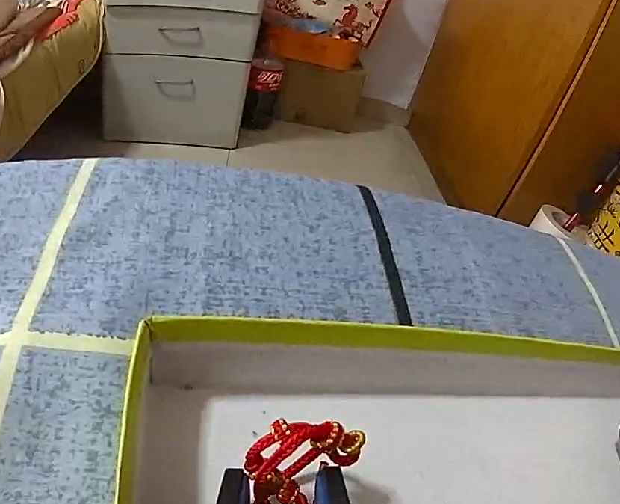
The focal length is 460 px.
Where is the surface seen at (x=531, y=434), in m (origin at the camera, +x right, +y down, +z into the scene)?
(0.095, 0.070, 0.166)

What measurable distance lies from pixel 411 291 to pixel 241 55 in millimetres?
1055

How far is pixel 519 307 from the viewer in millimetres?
226

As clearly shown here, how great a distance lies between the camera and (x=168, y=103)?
115.5cm

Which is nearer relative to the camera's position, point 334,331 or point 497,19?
point 334,331

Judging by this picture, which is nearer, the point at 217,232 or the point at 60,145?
the point at 217,232

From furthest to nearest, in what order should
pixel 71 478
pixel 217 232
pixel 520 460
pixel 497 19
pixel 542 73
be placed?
pixel 497 19
pixel 542 73
pixel 217 232
pixel 520 460
pixel 71 478

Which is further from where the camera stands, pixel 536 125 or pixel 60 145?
pixel 60 145

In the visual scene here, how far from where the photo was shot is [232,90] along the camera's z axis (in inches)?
45.86

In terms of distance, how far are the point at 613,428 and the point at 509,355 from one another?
0.090 meters

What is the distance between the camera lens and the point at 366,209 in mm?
253

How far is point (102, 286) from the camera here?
6.69 inches

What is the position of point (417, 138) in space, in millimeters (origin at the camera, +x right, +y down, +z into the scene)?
(385, -423, 1615)

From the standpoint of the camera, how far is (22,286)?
16.0 centimetres

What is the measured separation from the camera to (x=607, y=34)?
72.1 cm

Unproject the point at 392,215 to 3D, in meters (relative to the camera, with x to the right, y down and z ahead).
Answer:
(0.046, -0.021, 0.255)

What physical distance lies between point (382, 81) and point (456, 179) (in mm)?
571

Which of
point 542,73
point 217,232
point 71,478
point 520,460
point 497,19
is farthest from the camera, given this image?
point 497,19

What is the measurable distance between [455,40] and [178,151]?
3.038ft

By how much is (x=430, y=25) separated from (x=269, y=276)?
1.613 metres

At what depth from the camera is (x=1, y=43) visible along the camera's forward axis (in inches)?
26.03

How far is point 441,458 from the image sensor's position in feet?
0.486

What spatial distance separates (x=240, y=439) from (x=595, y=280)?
10.59 inches
